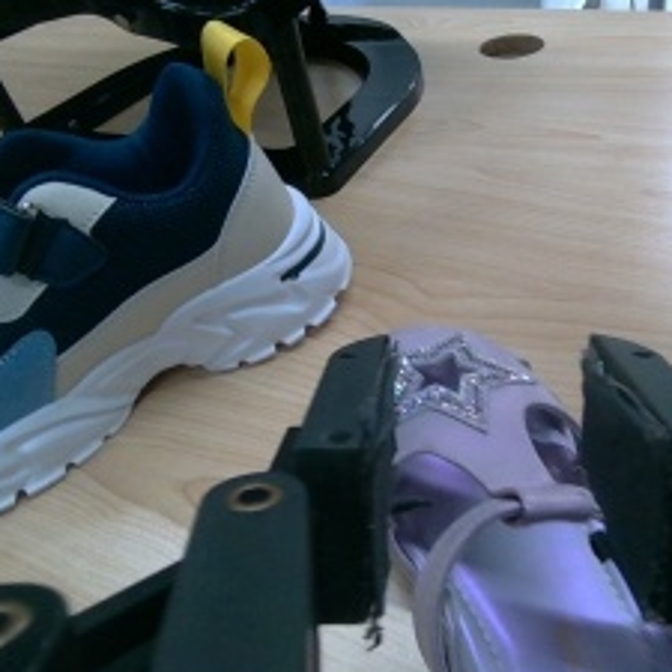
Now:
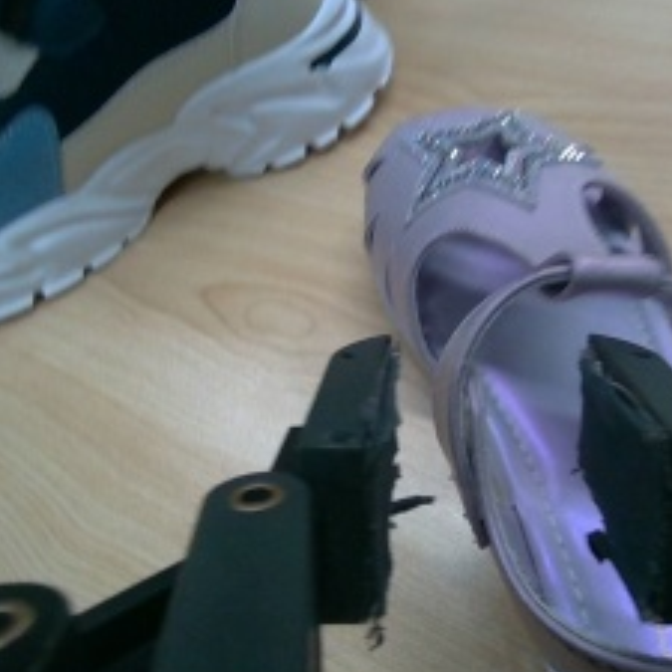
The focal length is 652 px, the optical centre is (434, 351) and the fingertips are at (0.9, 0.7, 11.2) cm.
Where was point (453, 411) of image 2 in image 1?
[433, 630]
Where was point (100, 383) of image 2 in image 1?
[82, 582]
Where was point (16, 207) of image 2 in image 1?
[9, 415]
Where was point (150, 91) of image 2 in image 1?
[141, 308]
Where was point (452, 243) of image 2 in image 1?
[421, 462]
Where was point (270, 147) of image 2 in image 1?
[244, 346]
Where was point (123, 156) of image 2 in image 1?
[111, 362]
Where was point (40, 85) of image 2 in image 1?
[44, 311]
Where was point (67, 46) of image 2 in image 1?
[72, 279]
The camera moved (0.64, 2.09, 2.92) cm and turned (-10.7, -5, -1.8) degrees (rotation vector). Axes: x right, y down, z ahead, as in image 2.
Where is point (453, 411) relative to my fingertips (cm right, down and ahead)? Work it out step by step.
Same point in image 1: (433, 630)
Lens distortion: small
With the camera's turn undone = (433, 630) rotated by (10.7, 5, 1.8) degrees = (482, 496)
Parallax in y = 496 − 411 = 85 px
Pixels from centre = 496 − 351 = 145 px
Depth = (focal length × move down − pixels from centre × move ahead) / parallax = (652 × 2.09 − 145 × 2.92) / 85 = (1362.68 − 423.4) / 85 = 939.28 / 85 = 11.1 cm
Right of the camera = (x − centre x) × depth / focal length = (453 − 434) × 11.1 / 652 = 0.3 cm
Down from the camera = (y − centre y) × depth / focal length = (411 − 351) × 11.1 / 652 = 1.0 cm
Offset = (right, down, depth) − fingertips = (0.3, 1.0, 11.1) − (0.9, 0.7, 11.2) = (-0.6, 0.3, -0.1) cm
Between the fingers? yes
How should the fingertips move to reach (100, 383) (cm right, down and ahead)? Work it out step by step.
Same point in image 1: (82, 582)
Lens distortion: small
With the camera's turn undone = (82, 582) rotated by (10.7, 5, 1.8) degrees = (161, 436)
Parallax in x = 161 − 100 = 61 px
Pixels from centre = 161 − 434 = -273 px
Depth = (focal length × move right − pixels from centre × move ahead) / parallax = (652 × 0.64 − (-273) × 2.92) / 61 = (417.28 − (-797.16)) / 61 = 1214.44 / 61 = 19.9 cm
Right of the camera = (x − centre x) × depth / focal length = (100 − 434) × 19.9 / 652 = -10.2 cm
Down from the camera = (y − centre y) × depth / focal length = (383 − 351) × 19.9 / 652 = 1.0 cm
Offset = (right, down, depth) − fingertips = (-10.2, 1.0, 19.9) − (0.9, 0.7, 11.2) = (-11.1, 0.3, 8.7) cm
Between the fingers? no
